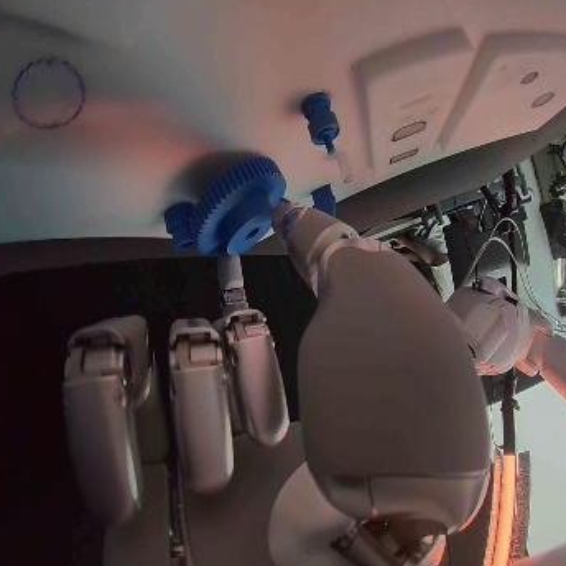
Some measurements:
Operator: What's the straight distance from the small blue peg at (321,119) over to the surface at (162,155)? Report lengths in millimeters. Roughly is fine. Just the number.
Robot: 73
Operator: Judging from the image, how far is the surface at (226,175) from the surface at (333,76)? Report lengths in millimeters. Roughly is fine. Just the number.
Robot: 66
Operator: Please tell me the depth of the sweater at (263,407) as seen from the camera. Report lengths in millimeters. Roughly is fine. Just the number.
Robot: sweater not visible
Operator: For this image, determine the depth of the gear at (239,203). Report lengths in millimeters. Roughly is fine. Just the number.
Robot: 118
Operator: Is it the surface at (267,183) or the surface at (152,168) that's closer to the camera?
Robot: surface at (152,168)
